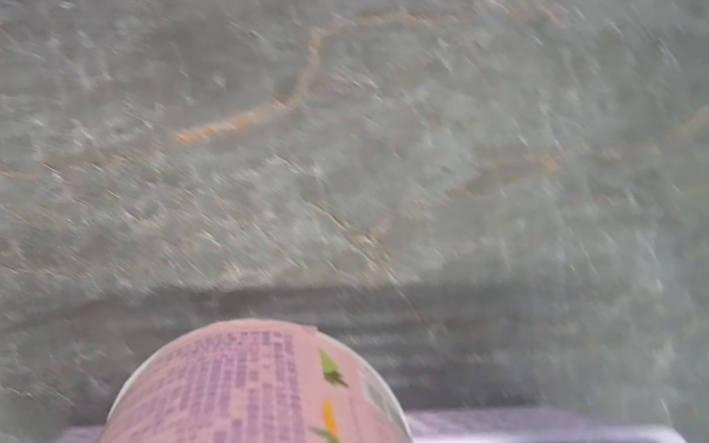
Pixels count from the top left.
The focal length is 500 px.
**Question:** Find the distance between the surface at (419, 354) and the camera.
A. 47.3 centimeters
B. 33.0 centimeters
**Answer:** B.

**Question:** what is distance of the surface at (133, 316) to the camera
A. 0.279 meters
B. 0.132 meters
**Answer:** A.

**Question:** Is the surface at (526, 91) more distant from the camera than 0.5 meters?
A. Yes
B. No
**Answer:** B.

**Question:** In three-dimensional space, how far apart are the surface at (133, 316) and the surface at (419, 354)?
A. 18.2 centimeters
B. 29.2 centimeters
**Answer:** A.

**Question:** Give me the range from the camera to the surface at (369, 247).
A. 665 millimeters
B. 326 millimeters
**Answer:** B.

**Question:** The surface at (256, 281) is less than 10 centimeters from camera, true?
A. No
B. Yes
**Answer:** A.

